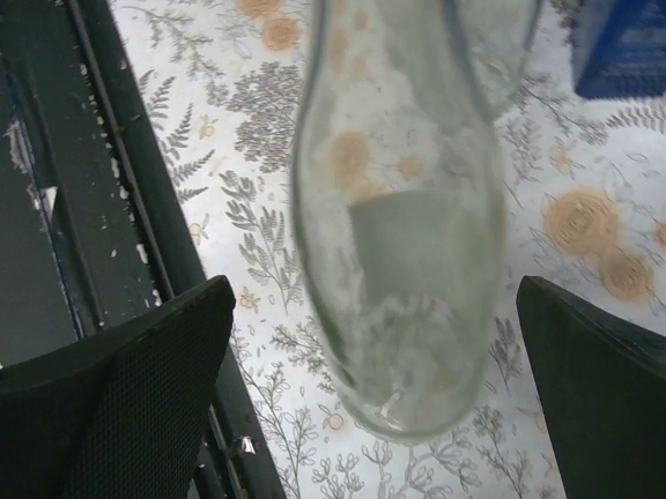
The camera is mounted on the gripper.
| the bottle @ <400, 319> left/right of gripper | right |
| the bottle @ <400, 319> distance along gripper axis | 2.8 inches |
